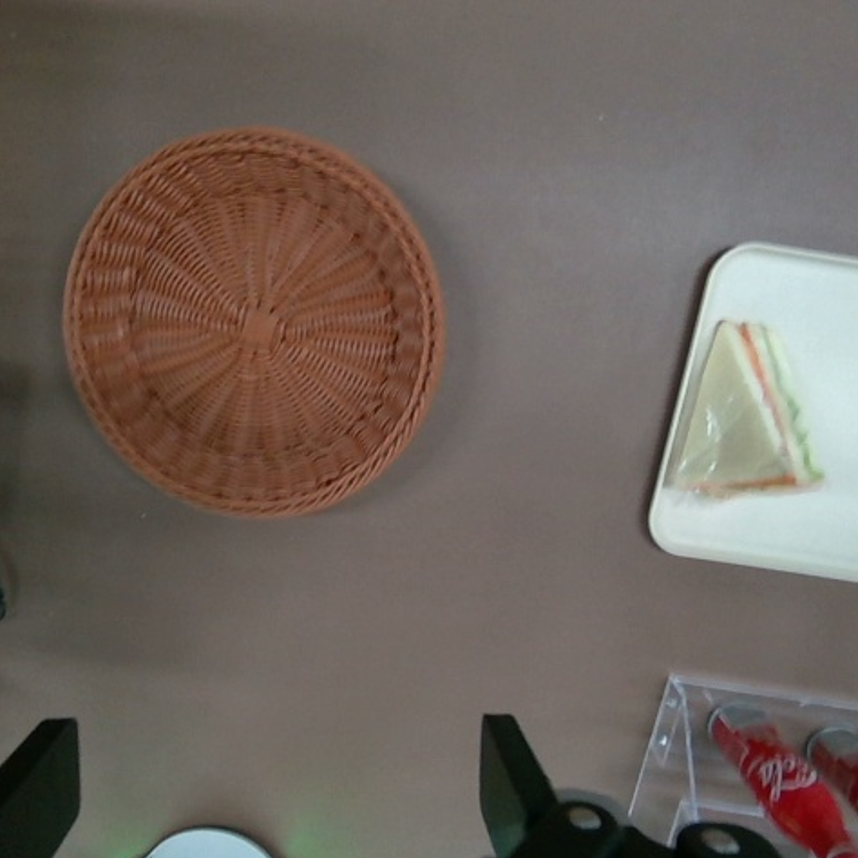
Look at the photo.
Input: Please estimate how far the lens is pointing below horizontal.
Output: 78°
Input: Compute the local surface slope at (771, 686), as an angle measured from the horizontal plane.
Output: 0°
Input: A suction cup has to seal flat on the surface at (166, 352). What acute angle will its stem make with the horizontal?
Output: 89°
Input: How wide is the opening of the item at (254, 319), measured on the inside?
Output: 275 mm
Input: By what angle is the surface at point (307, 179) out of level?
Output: 61°
